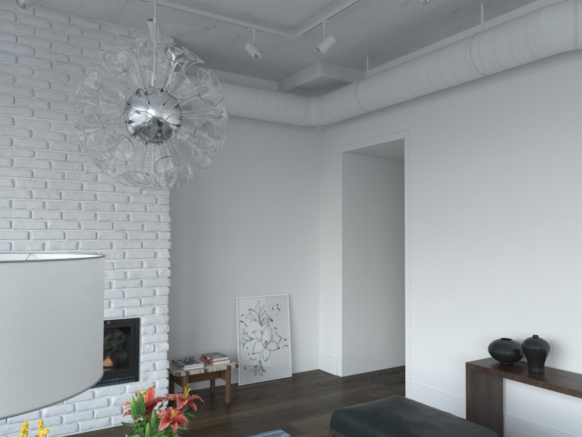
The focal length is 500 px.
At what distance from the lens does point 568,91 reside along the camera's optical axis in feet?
11.3

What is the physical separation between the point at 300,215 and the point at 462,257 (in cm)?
206

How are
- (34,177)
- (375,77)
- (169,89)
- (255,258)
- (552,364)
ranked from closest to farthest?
(169,89) < (552,364) < (34,177) < (375,77) < (255,258)

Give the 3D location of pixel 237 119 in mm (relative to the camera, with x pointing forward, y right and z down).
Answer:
(5310, -566, -1045)

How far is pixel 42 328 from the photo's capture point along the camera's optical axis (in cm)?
69

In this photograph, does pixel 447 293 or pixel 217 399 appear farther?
pixel 217 399

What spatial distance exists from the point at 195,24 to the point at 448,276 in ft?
9.69

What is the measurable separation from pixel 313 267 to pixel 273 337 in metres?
0.92

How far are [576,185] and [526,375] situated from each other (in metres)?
1.31

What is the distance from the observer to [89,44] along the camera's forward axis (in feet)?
13.0

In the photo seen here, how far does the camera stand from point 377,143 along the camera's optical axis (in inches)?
199

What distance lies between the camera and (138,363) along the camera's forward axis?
4.10 m

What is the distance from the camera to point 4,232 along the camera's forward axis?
3611 mm

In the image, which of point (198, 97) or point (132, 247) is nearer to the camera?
point (198, 97)

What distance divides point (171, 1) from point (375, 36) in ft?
5.62

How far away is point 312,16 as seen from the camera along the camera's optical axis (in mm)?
3931

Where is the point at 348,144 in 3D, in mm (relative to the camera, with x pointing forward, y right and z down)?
(5457, 625, -803)

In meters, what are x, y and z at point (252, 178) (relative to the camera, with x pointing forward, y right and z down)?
(5.39, -0.41, -0.42)

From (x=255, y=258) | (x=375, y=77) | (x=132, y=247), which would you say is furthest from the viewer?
(x=255, y=258)

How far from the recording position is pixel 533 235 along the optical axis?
3.63m

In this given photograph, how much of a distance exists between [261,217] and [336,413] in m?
2.68

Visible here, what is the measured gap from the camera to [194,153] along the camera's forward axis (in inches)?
82.0

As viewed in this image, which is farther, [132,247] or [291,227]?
[291,227]
